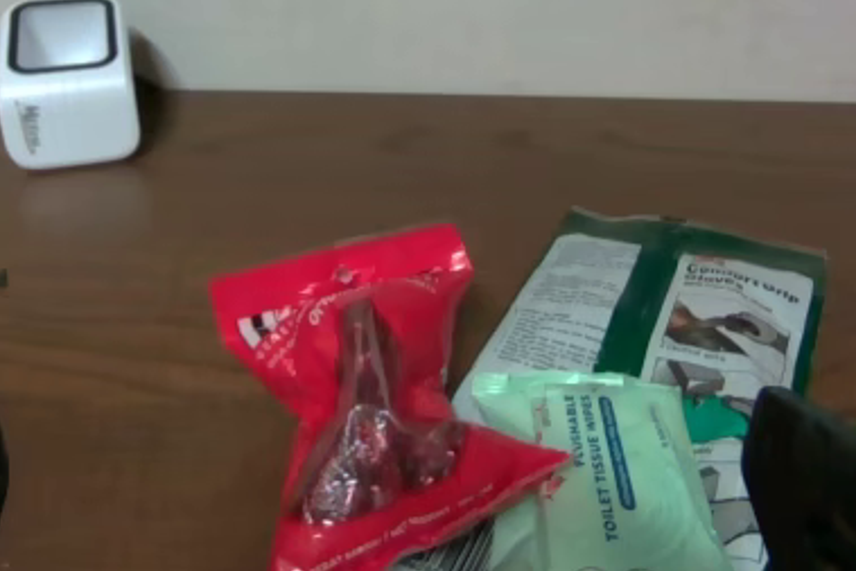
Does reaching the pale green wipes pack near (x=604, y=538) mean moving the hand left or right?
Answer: right
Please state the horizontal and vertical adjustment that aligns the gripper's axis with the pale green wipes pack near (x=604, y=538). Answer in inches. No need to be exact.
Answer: right by 3, then down by 5
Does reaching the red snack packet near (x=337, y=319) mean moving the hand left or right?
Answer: left
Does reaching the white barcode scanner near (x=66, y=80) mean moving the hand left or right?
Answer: left
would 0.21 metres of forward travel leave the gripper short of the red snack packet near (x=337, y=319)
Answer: no
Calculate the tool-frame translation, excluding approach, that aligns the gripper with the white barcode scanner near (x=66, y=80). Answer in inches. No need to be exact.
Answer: left by 8, then down by 2
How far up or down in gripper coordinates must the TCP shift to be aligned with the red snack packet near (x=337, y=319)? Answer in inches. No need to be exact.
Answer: down by 3
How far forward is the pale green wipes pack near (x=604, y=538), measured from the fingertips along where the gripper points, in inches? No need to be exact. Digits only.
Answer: 3
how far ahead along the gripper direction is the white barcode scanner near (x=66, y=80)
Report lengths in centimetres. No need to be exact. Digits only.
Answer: 39
